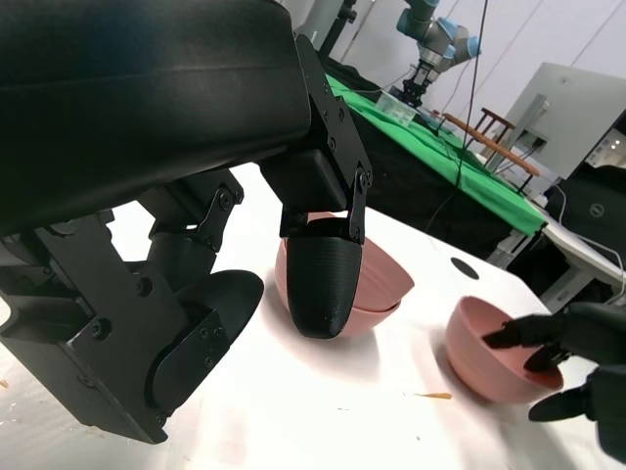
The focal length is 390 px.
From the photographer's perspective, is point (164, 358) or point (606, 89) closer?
point (164, 358)

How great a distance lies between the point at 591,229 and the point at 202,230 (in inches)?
77.08

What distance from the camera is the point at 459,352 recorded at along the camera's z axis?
1.221 feet

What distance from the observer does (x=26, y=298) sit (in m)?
0.076

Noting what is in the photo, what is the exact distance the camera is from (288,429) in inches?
9.48

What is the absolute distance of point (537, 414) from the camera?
0.325 m

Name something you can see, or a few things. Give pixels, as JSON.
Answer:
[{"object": "green-covered bench", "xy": [440, 148]}]

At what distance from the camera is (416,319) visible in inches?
17.36

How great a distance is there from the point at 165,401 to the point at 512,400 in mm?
356

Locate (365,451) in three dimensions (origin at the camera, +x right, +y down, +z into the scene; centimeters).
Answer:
(3.1, 14.4, 25.5)

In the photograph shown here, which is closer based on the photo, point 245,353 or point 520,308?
point 245,353

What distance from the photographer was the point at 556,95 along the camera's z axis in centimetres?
166.7

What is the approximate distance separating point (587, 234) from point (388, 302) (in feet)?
5.737

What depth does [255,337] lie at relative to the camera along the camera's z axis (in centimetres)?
29.3

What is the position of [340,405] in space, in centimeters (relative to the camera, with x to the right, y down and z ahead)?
(1.6, 12.3, 27.8)

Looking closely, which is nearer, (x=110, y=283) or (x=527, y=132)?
(x=110, y=283)

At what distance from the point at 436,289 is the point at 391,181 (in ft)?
1.758

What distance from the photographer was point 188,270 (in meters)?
0.129
